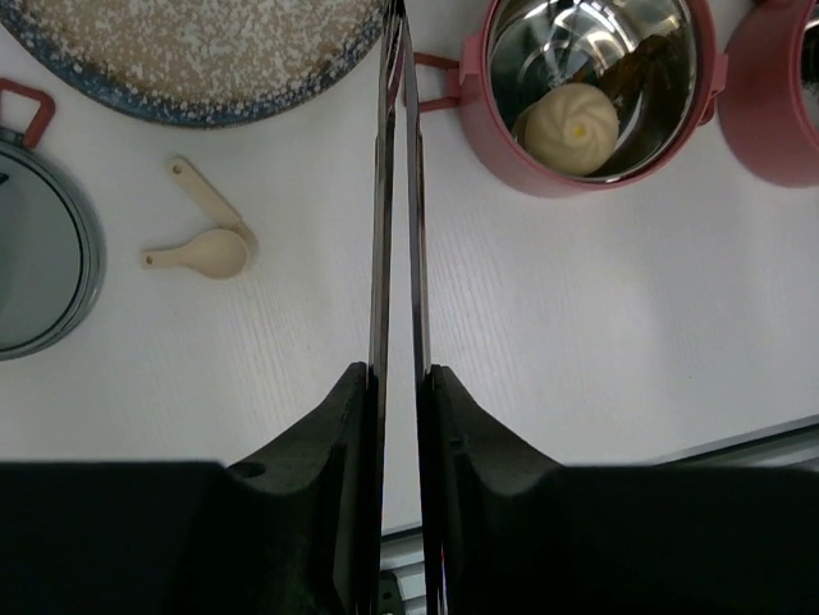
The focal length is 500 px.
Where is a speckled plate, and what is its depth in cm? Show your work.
Pixel: (181, 63)
Edges: (44, 64), (355, 64)
Apparent size = 355 − 44 = 311 px
True size ≈ 18.6 cm
Depth = focal length × true size / apparent size = 500 × 18.6 / 311 = 29.9 cm
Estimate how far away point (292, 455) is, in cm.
8.0
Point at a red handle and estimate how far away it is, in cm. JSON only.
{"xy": [32, 135], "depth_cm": 31.3}
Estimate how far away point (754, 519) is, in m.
0.031
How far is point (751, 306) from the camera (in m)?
0.388
